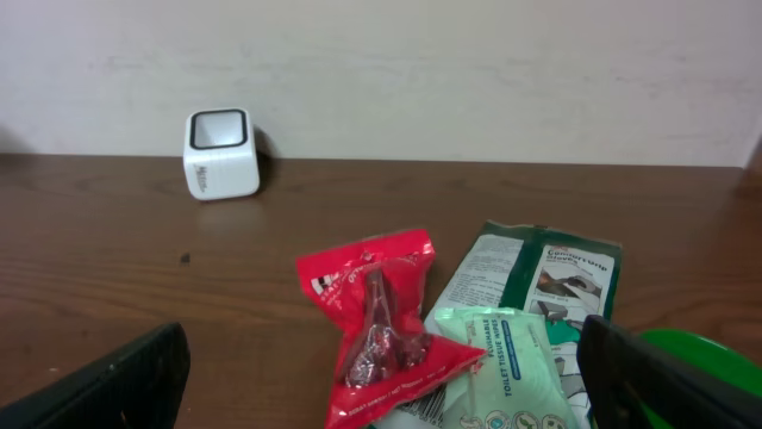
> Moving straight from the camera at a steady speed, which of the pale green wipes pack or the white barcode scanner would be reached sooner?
the pale green wipes pack
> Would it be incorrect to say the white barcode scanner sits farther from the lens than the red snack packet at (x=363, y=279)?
no
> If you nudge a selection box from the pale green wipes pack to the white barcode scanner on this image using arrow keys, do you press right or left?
left
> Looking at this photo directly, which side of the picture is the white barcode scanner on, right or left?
left
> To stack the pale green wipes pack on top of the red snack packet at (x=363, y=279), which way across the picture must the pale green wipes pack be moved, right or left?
left
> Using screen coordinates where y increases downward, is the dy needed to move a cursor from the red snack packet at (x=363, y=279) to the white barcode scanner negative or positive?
negative
